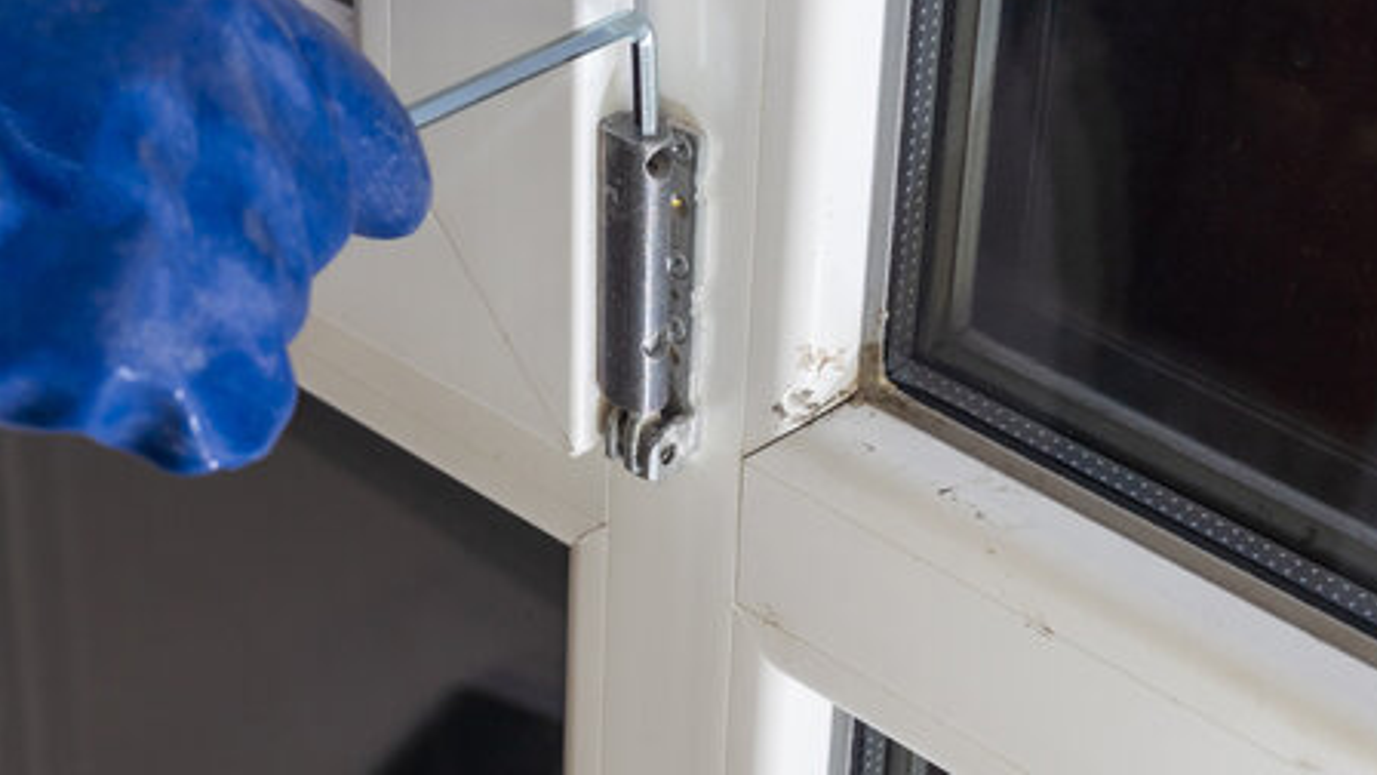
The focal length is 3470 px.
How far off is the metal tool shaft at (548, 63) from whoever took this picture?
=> 736mm
